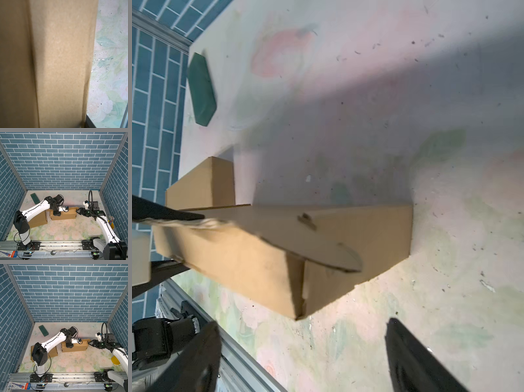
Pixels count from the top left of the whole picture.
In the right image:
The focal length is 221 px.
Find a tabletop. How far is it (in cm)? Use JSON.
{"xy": [489, 136], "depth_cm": 19.3}
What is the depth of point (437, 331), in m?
0.210
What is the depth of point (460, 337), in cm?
19.8
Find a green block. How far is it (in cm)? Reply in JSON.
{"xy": [203, 90], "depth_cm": 55.7}
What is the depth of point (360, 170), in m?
0.274
